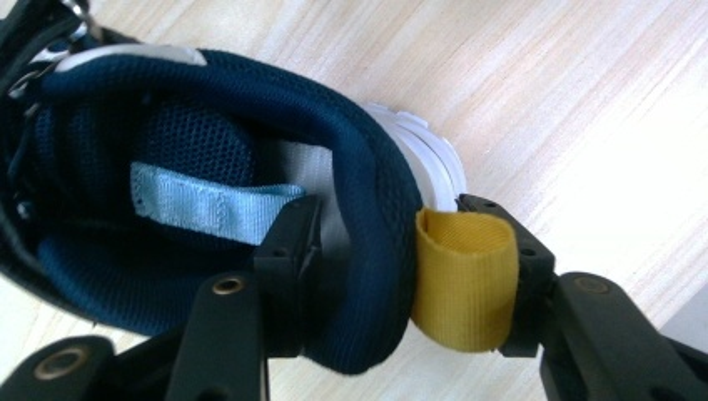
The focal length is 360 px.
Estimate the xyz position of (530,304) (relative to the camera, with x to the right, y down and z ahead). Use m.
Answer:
(0.036, 0.022, 0.075)

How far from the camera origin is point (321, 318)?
3.08 inches

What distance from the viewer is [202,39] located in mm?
157

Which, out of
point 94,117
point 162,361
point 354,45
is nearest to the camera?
point 162,361

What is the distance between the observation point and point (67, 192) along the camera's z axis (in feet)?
0.336

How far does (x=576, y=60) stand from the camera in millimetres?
161

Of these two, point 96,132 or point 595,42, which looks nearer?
point 96,132

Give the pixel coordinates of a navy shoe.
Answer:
(251,251)

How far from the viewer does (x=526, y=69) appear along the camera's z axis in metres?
0.161

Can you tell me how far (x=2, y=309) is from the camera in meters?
0.173

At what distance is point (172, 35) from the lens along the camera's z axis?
0.157m

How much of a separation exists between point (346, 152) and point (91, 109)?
0.210ft

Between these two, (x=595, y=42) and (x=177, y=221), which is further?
(x=595, y=42)

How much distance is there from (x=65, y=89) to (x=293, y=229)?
62 mm

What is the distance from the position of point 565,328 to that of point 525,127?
12.1 cm

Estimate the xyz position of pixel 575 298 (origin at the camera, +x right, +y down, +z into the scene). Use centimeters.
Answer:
(4.0, 1.8, 6.6)

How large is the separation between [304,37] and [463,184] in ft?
0.313

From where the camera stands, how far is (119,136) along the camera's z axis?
0.086 m
